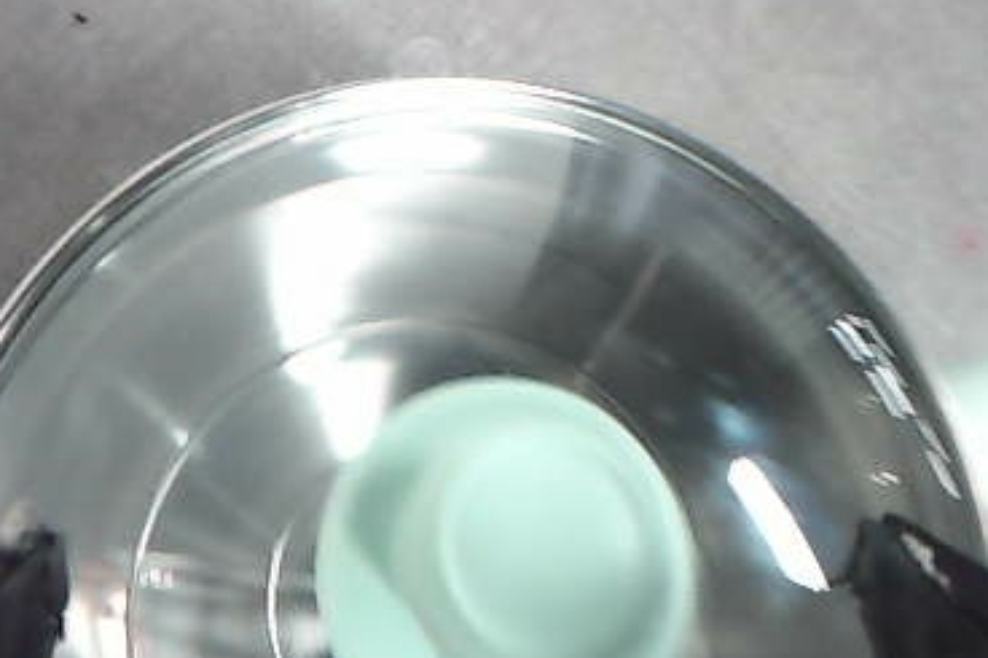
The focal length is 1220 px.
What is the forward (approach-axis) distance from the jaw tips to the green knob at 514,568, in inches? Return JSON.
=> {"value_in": 0.4}
